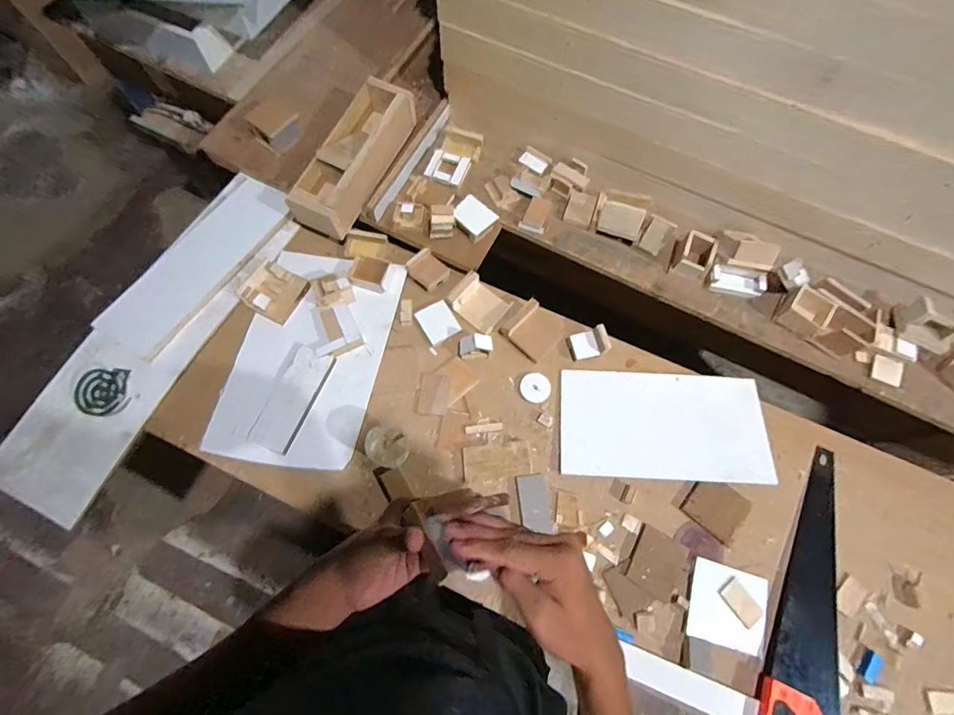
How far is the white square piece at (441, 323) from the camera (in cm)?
84.1
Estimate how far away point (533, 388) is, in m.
0.807
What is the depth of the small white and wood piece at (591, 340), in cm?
81.0
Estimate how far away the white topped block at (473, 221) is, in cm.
88.2
